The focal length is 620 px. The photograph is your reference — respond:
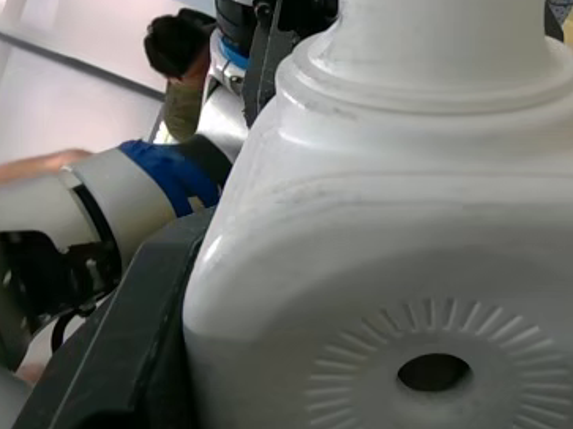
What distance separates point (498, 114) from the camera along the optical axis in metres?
0.06

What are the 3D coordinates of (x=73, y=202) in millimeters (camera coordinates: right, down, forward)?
(-92, -5, 283)

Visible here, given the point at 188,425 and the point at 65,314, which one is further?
the point at 65,314

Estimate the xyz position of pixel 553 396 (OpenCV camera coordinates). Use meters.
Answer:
(0.030, 0.020, 0.067)

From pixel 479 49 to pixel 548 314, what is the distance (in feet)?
0.09

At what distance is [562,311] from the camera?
62 millimetres

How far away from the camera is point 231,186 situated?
75 mm

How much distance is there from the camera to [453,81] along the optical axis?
0.06 m

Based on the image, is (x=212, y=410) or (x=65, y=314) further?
(x=65, y=314)

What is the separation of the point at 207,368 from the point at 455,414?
0.03m

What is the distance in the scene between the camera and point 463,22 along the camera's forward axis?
0.06 meters

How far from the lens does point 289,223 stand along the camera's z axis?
0.06 m

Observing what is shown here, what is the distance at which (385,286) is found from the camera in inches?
2.44

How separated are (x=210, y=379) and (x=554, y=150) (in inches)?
1.74

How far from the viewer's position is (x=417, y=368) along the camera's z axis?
0.234 feet

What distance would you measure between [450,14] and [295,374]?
41mm
